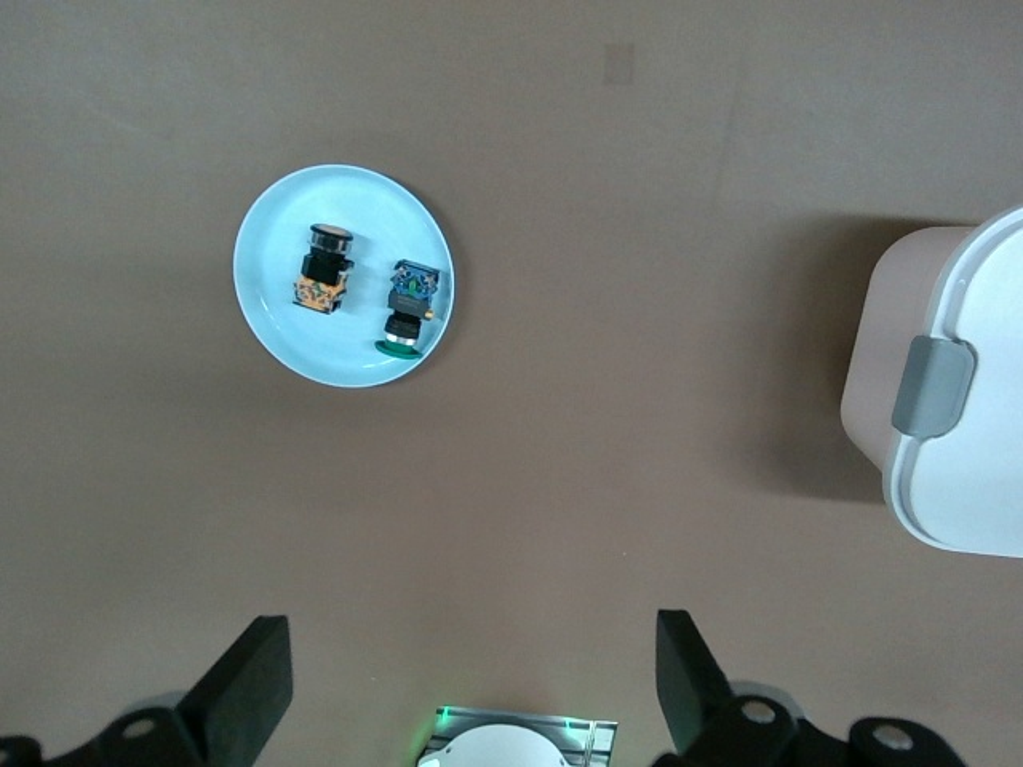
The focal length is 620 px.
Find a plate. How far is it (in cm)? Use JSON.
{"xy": [283, 331], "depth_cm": 54.3}
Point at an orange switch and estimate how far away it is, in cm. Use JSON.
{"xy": [323, 272], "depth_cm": 49.8}
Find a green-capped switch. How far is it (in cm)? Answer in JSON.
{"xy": [411, 302], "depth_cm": 50.3}
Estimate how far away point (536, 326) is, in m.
0.538
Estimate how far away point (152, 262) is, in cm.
53.0
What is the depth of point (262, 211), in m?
0.504
